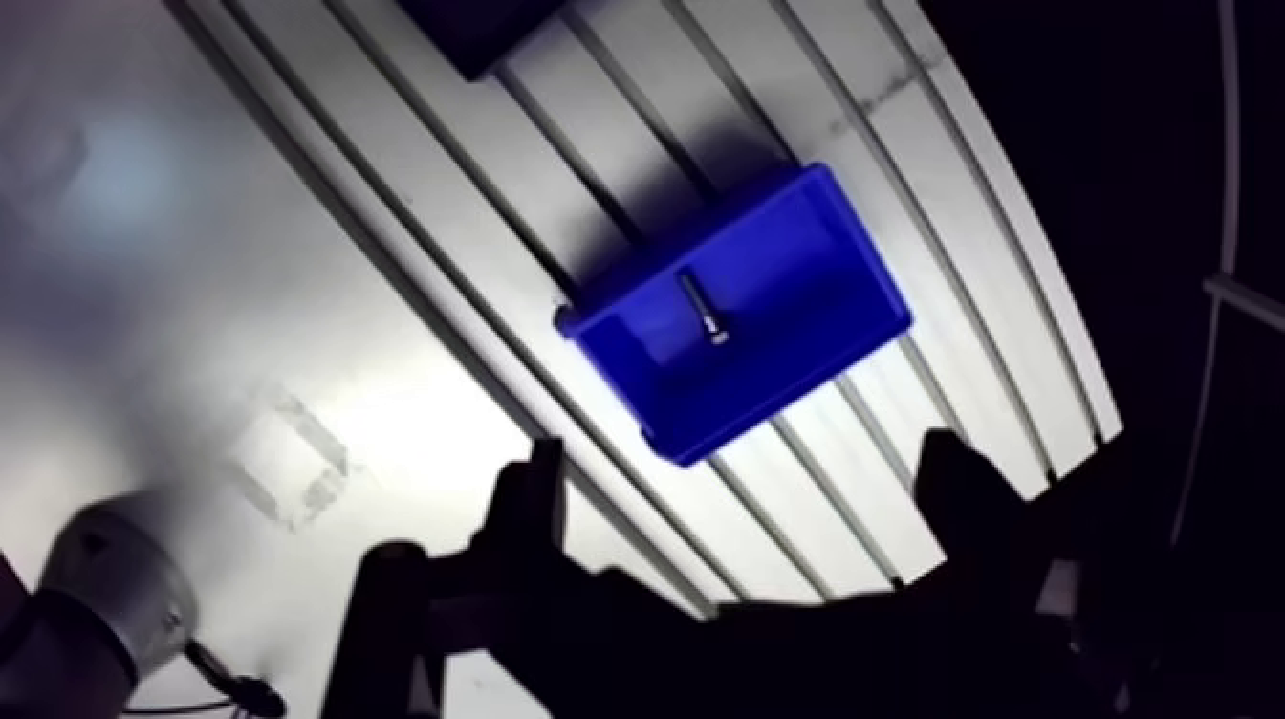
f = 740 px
To grasp the blue bin at x=779, y=255, the gripper must open about 111 mm.
The image puts the blue bin at x=779, y=255 at a depth of 428 mm.
